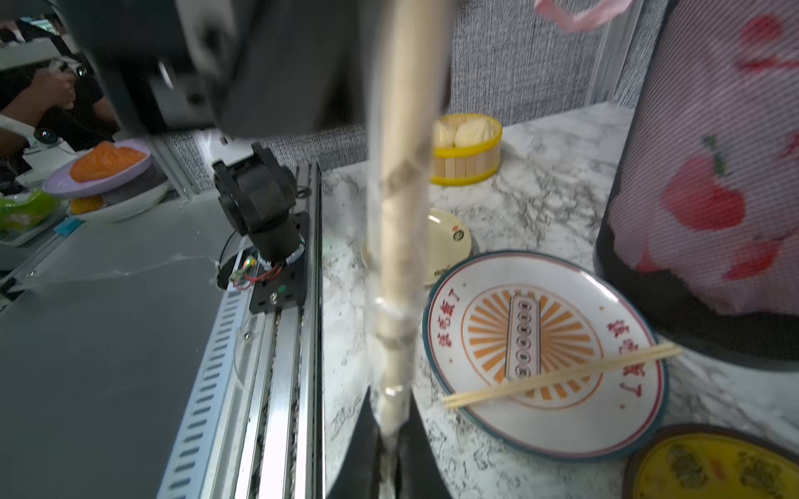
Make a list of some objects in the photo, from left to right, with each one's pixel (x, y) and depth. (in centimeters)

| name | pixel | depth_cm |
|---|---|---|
| purple plate | [60, 184] | 56.1 |
| orange cloth | [78, 206] | 56.2 |
| white bowl | [137, 204] | 59.7 |
| small cream plate | [450, 241] | 39.5 |
| yellow bamboo steamer | [453, 166] | 49.1 |
| white steamed bun | [476, 131] | 49.9 |
| yellow patterned plate | [493, 319] | 29.8 |

